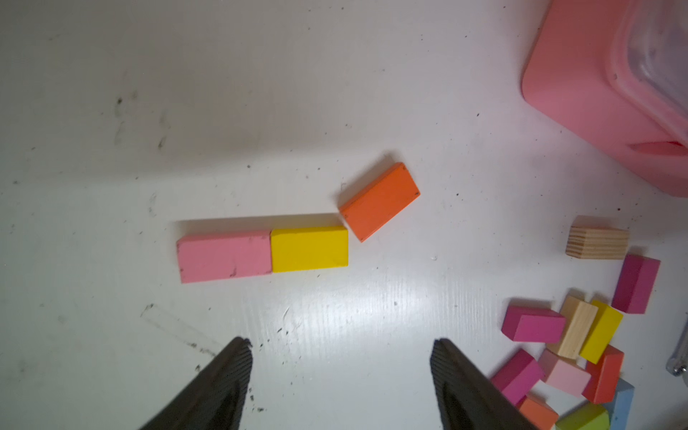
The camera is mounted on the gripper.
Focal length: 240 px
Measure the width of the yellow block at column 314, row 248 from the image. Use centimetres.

About 3.0 cm.

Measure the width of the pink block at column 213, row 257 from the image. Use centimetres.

About 3.0 cm.

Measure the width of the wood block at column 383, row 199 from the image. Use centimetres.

About 3.0 cm.

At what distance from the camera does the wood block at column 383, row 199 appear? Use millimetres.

About 183 mm.

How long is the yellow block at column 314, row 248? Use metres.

About 0.056 m.

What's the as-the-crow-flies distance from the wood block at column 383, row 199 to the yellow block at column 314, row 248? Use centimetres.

About 6.3 cm.

